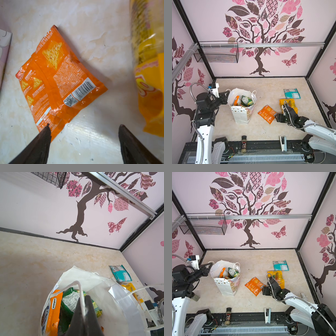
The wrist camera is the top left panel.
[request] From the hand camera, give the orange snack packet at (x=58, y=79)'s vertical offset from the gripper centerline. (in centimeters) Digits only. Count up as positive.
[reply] 2.2
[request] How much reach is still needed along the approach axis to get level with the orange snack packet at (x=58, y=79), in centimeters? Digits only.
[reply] 6.4
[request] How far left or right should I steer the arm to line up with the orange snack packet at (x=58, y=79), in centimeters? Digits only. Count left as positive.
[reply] 3.7
